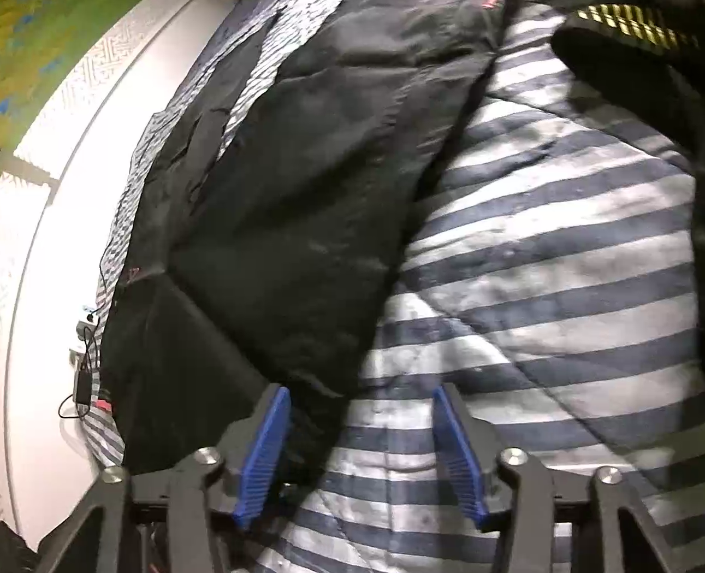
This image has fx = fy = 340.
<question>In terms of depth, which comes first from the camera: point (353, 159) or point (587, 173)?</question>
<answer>point (587, 173)</answer>
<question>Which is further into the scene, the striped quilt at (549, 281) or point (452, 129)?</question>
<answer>point (452, 129)</answer>
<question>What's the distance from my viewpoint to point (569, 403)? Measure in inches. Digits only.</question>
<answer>3.4</answer>
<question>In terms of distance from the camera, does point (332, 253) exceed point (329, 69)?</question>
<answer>no</answer>
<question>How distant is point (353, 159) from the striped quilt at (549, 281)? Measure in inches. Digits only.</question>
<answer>4.3</answer>
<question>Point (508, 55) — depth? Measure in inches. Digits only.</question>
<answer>5.4</answer>
